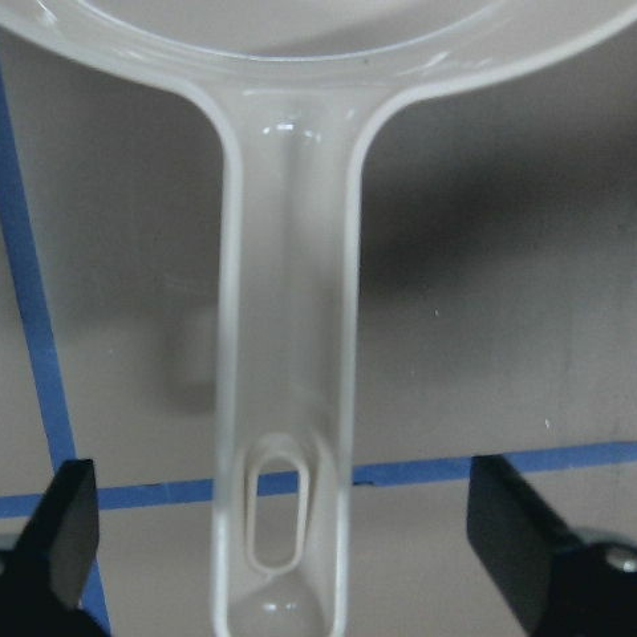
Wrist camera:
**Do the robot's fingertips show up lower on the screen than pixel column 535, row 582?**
No

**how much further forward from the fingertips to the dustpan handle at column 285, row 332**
11 mm

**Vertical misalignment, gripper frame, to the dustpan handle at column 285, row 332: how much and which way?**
Up: 33 mm

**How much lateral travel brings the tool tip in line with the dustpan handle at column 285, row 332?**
Right: 1 mm

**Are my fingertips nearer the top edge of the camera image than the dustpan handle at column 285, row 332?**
No

